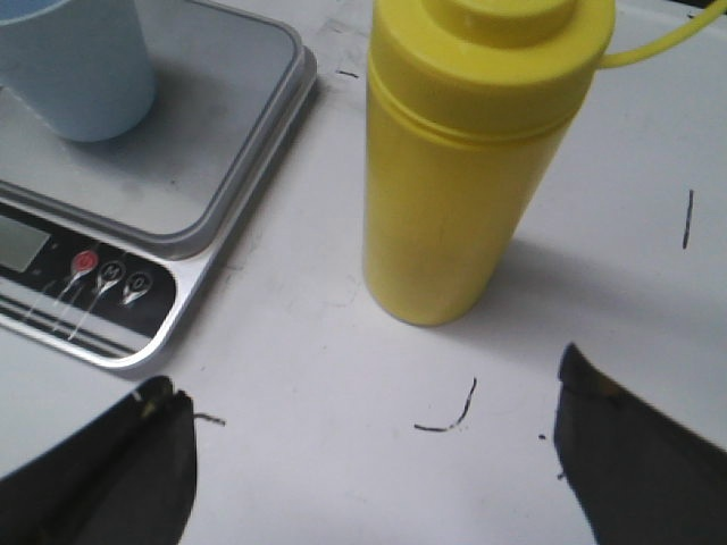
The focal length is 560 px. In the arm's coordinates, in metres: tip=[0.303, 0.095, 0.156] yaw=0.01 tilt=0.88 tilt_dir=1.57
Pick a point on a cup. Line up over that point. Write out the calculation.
Cup: pixel (74, 59)
Where the gripper would land: (374, 499)
Offset right in the picture ≈ -0.114 m
Offset up in the picture ≈ 0.150 m
Picture right, in the arm's axes = (cos(yaw), sin(yaw)) = (cos(0.01), sin(0.01)) = (1.000, 0.010)
Picture up, in the arm's axes = (-sin(yaw), cos(yaw)) = (-0.010, 1.000)
Move = offset right × picture right + offset up × picture up = -0.114 × (1.000, 0.010) + 0.150 × (-0.010, 1.000) = (-0.116, 0.149) m
Goal = tip + move = (0.303, 0.095) + (-0.116, 0.149) = (0.187, 0.244) m
Length of the move = √((-0.116)² + 0.149²) = 0.189 m
Lined up before the move (within 0.02 m)? 0.189 ≥ 0.02, so no
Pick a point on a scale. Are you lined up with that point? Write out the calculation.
Scale: pixel (117, 224)
Where the gripper would land: (374, 499)
Offset right in the picture ≈ -0.115 m
Offset up in the picture ≈ 0.115 m
Picture right, in the arm's axes = (cos(yaw), sin(yaw)) = (cos(0.01), sin(0.01)) = (1.000, 0.010)
Picture up, in the arm's axes = (-sin(yaw), cos(yaw)) = (-0.010, 1.000)
Move = offset right × picture right + offset up × picture up = -0.115 × (1.000, 0.010) + 0.115 × (-0.010, 1.000) = (-0.116, 0.114) m
Goal = tip + move = (0.303, 0.095) + (-0.116, 0.114) = (0.187, 0.209) m
Length of the move = √((-0.116)² + 0.114²) = 0.163 m
Lined up (within 0.02 m)? 0.163 ≥ 0.02, so no
